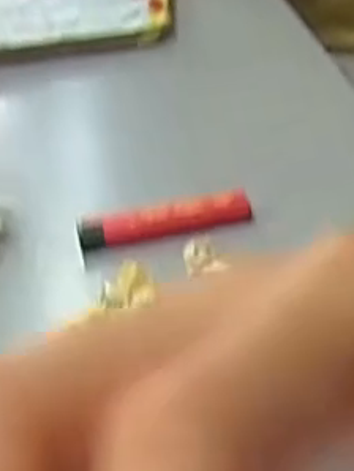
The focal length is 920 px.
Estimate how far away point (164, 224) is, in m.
0.415
